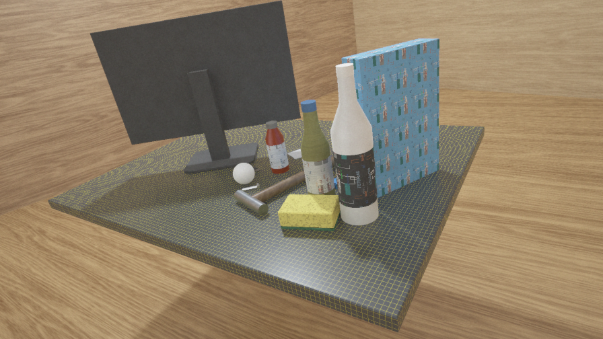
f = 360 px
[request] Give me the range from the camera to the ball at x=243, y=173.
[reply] 91.6 cm
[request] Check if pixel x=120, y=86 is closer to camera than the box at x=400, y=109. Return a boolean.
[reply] False
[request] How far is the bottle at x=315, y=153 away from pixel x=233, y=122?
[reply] 45.8 cm
